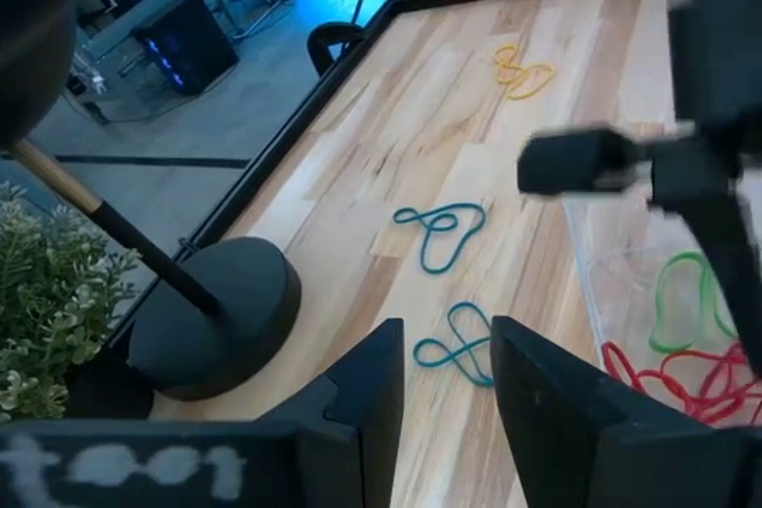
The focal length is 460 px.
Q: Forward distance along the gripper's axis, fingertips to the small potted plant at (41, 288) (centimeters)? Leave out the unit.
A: 14.9
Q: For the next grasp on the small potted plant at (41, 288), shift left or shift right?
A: left
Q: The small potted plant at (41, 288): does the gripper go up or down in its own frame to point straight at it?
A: down
